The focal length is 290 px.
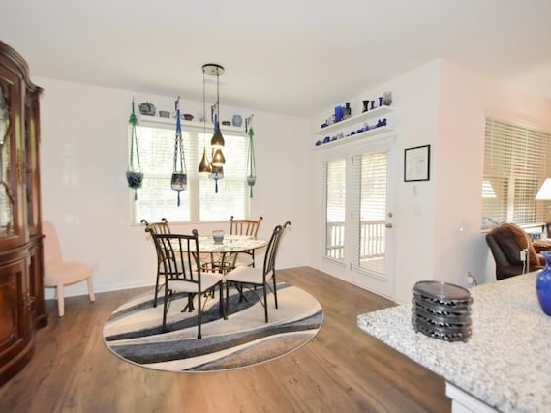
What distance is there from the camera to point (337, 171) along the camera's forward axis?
4638mm

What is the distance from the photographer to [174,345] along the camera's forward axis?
7.95 feet

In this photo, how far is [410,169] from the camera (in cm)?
338

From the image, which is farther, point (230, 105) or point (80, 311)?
point (230, 105)

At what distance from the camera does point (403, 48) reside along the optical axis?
281cm

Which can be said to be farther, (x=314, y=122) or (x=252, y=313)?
(x=314, y=122)

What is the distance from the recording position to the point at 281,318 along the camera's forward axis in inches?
117

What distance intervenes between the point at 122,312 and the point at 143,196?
162 centimetres

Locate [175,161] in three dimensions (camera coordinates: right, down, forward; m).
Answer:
(-1.42, -0.65, 4.11)

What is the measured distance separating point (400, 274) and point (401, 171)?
1238 mm

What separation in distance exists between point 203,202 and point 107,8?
2705 mm

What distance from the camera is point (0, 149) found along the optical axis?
6.51 feet

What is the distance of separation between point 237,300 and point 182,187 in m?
1.53

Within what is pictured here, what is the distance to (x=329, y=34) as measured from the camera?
2542 millimetres

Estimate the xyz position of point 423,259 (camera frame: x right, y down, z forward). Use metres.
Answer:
(1.65, 0.60, 3.25)

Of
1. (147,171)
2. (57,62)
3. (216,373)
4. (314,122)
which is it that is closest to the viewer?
(216,373)

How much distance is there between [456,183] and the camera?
10.7 feet

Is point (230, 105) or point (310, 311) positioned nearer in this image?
point (310, 311)

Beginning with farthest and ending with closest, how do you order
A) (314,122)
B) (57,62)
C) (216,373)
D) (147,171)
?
(314,122)
(147,171)
(57,62)
(216,373)

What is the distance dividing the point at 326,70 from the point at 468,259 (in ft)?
9.06

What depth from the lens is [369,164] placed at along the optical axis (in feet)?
13.0

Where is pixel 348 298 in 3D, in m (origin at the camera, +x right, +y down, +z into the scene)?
(0.91, 1.15, 3.63)

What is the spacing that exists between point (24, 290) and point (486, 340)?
2882mm
